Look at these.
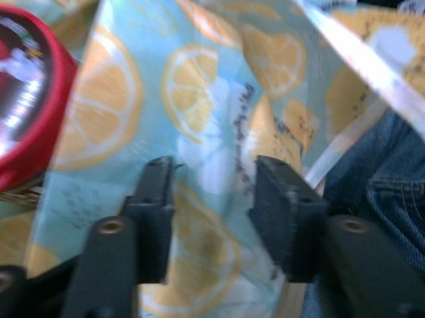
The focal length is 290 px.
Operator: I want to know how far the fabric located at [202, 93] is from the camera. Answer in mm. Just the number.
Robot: 119
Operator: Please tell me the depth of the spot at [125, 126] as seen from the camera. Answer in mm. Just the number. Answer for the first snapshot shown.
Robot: 104
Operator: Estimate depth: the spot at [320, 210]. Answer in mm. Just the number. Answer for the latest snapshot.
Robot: 75
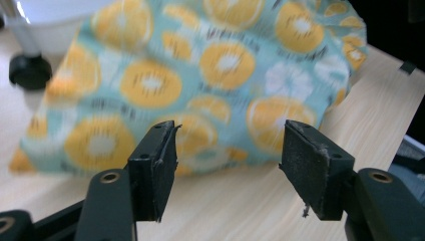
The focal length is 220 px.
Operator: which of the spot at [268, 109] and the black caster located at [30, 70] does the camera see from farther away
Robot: black caster located at [30, 70]
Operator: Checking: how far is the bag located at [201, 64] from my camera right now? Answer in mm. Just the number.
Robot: 187
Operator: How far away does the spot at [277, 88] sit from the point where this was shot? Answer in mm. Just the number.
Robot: 194
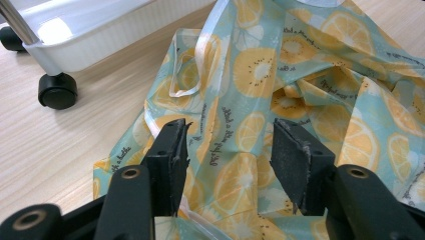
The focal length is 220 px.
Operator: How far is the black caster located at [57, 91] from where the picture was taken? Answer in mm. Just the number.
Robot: 229
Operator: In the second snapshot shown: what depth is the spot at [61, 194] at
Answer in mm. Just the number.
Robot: 179
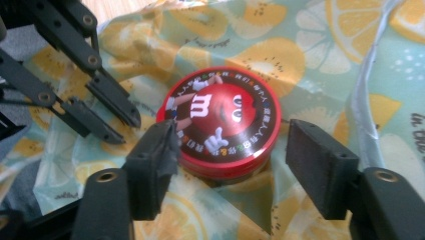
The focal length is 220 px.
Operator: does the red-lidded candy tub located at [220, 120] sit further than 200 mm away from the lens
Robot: No
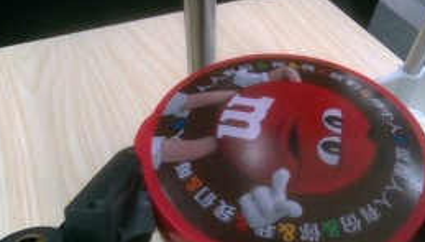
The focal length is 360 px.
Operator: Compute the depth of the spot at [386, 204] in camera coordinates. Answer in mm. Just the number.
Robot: 69
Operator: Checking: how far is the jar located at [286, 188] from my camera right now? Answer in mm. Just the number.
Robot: 72
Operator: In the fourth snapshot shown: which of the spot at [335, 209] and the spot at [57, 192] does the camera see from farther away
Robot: spot at [57, 192]
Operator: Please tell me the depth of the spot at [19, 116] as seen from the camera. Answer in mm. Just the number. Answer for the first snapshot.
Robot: 82
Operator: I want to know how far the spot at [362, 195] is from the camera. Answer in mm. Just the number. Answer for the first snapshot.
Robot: 230
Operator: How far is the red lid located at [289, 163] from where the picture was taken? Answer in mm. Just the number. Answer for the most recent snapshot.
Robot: 76
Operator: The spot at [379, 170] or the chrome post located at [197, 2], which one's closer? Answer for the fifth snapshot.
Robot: spot at [379, 170]
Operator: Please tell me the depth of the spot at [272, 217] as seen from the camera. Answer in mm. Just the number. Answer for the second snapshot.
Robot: 197
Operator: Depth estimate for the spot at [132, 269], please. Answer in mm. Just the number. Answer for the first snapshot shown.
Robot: 51
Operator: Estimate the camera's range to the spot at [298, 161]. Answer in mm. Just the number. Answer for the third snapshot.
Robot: 79
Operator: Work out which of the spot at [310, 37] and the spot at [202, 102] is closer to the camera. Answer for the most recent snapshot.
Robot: spot at [202, 102]
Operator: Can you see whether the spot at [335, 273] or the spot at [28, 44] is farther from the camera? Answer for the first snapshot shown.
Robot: spot at [28, 44]
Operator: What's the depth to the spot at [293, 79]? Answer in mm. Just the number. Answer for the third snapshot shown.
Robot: 198
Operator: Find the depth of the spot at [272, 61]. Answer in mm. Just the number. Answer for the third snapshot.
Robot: 165
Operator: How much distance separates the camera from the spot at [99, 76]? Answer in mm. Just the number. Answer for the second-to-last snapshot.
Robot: 134
